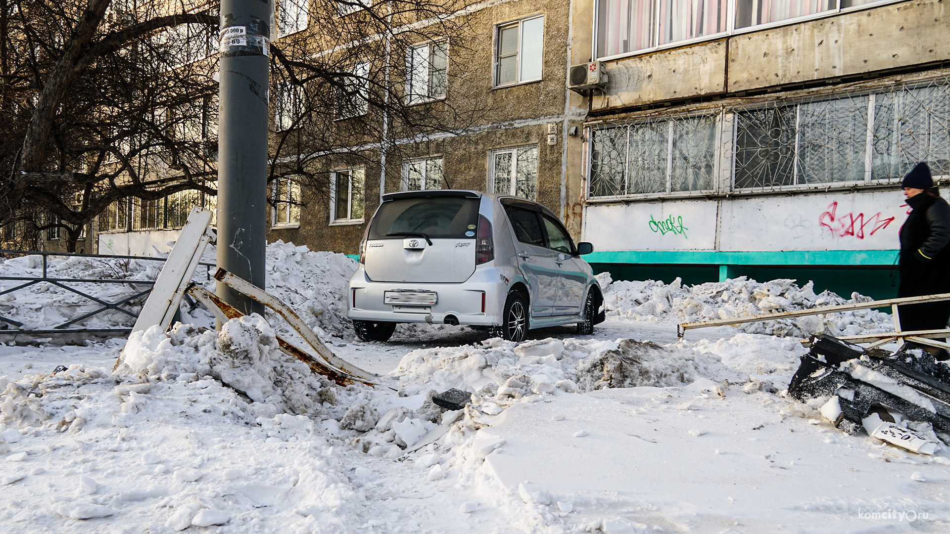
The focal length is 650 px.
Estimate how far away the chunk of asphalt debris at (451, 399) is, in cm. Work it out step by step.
Endpoints: (433, 396), (465, 405)
True size ≈ 19.8 cm
Size in the image = √((465 - 433)² + (405 - 396)²) = 33 px
Depth = focal length × true size / size in the image = 650 × 19.8 / 33 = 390.0 cm
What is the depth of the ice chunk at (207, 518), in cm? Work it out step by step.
Endpoints: (192, 518), (228, 518)
True size ≈ 12.4 cm
Size in the image = 228 - 192 = 36 px
Depth = focal length × true size / size in the image = 650 × 12.4 / 36 = 223.9 cm
